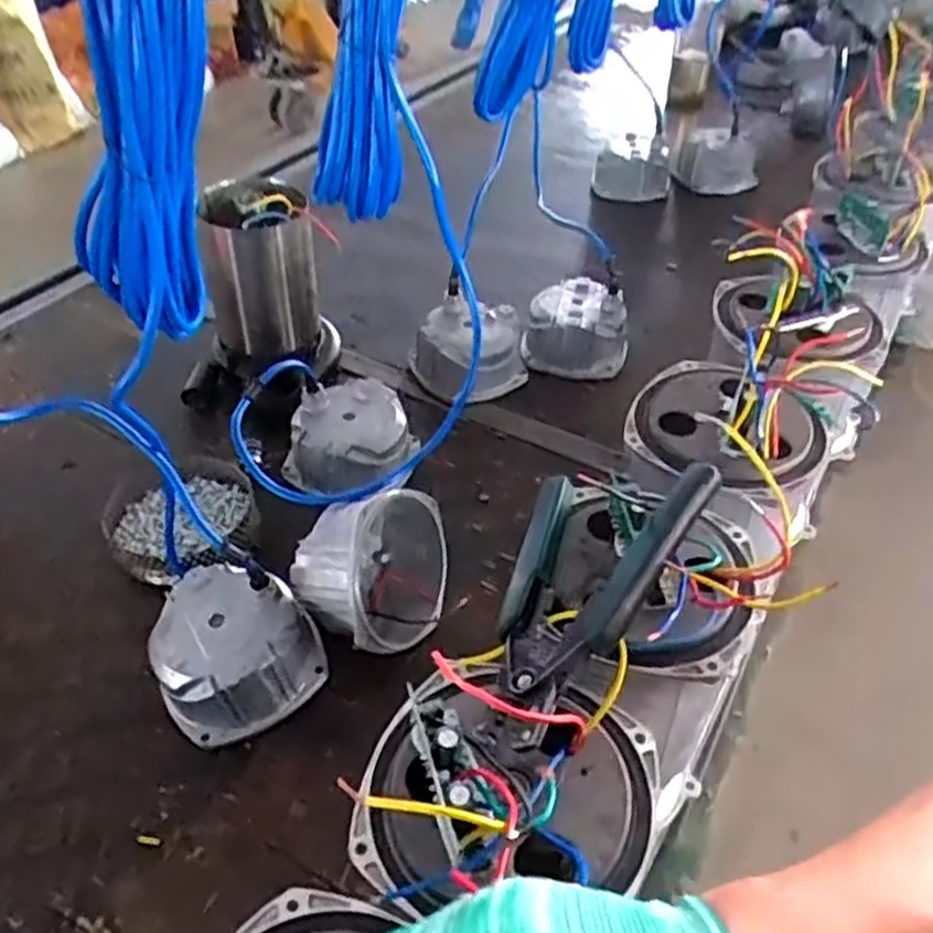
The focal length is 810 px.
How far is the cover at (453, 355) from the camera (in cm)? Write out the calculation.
Endpoints: (408, 364), (524, 364)
Physical size ~ 14.0 cm
Size in the image = 524 - 408 = 116 px
Distance = focal length * physical size / size in the image = 810 * 14.0 / 116 = 97.8 cm
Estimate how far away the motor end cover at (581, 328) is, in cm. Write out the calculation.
Endpoints: (522, 334), (628, 333)
Physical size ~ 13.0 cm
Size in the image = sqrt((628 - 522)**2 + (334 - 333)**2) = 106 px
Distance = focal length * physical size / size in the image = 810 * 13.0 / 106 = 99.3 cm
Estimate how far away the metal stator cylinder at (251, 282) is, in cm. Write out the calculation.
Endpoints: (247, 177), (265, 364)
Physical size ~ 21.7 cm
Size in the image = sqrt((265 - 247)**2 + (364 - 177)**2) = 188 px
Distance = focal length * physical size / size in the image = 810 * 21.7 / 188 = 93.5 cm
